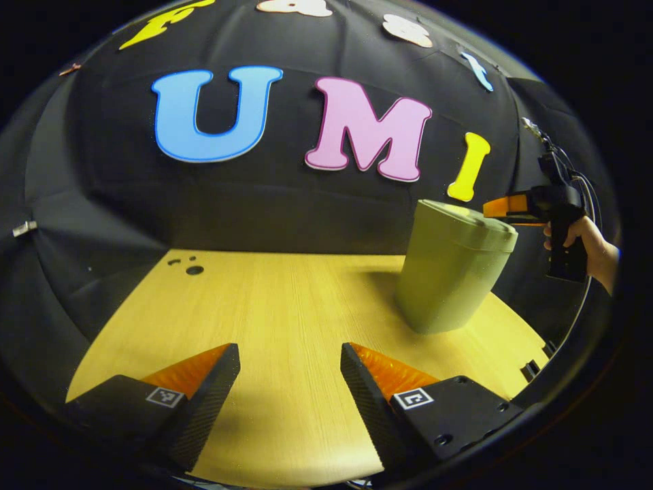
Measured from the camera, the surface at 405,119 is 0.510 metres away.
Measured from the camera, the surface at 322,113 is 0.472 metres away.
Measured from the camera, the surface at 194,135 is 0.409 metres away.
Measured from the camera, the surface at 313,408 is 0.241 metres away.
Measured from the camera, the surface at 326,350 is 0.367 metres away.
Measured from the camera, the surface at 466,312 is 0.411 metres away.
